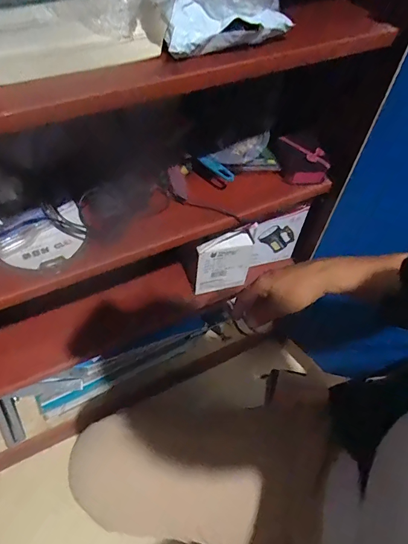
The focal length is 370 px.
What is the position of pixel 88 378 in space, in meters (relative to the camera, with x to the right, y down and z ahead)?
(-0.259, 0.239, 0.822)

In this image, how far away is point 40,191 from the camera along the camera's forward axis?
22.08 inches

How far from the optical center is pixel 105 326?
850mm

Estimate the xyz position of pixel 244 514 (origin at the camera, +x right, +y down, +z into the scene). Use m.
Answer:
(0.046, 0.285, 0.446)

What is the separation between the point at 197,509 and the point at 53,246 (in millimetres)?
390

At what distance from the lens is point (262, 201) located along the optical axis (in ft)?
2.078

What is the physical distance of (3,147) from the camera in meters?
0.517

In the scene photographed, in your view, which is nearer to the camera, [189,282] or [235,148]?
[235,148]

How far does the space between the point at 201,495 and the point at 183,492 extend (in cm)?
2.3

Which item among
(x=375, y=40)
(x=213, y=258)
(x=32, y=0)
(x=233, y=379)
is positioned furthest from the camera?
(x=233, y=379)

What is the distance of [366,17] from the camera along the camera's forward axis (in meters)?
0.499

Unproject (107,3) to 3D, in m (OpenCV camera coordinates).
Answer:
(-0.092, -0.255, 0.341)

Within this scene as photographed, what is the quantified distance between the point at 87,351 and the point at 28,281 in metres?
0.386

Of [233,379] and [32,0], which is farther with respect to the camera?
[233,379]

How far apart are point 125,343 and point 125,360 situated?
0.134 feet

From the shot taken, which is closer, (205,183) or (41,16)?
(41,16)

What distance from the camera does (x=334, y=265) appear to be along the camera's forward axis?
46.0cm

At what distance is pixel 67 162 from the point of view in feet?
1.817

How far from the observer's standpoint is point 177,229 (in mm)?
600

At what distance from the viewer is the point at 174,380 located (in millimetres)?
970

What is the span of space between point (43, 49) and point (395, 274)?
0.431m

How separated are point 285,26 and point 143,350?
69.8cm

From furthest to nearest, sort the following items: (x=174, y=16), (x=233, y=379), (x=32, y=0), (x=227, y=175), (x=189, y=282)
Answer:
(x=233, y=379)
(x=189, y=282)
(x=227, y=175)
(x=174, y=16)
(x=32, y=0)
